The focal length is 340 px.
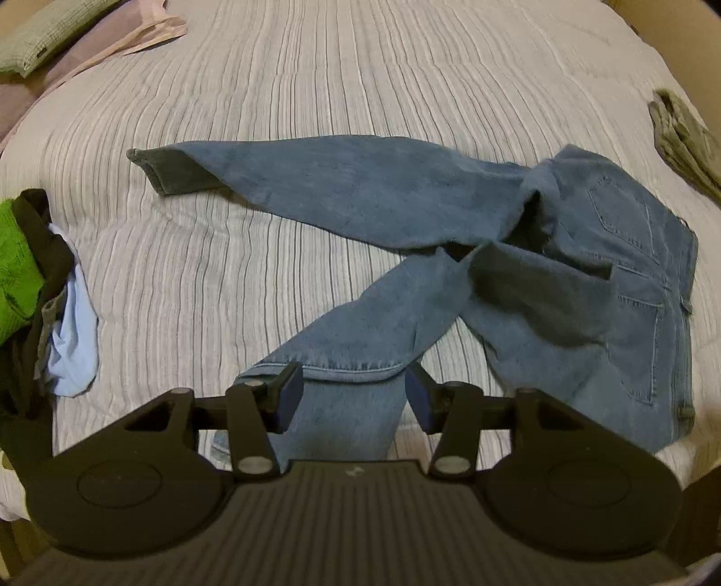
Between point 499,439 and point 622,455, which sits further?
point 499,439

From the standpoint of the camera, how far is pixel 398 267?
1.045 feet

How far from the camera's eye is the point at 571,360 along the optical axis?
0.23 m

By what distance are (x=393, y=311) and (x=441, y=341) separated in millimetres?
51

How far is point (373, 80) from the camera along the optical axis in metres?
0.42

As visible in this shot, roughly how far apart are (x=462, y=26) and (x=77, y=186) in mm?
709

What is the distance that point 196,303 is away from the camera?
324 millimetres

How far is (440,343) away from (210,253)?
0.26 m

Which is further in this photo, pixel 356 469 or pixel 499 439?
pixel 499 439

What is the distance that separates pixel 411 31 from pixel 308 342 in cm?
55.4

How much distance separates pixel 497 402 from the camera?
8.7 centimetres

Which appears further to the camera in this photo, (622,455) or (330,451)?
(330,451)

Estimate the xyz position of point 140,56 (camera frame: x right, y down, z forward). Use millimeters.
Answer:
(-472, -529, 487)

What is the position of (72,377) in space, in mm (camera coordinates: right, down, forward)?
(-340, 96, 293)

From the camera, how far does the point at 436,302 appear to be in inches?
11.83

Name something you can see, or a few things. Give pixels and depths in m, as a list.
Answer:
- jeans (406, 234): 0.333 m
- bed (316, 90): 0.415 m

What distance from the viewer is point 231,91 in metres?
0.44

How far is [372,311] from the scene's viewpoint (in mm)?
302
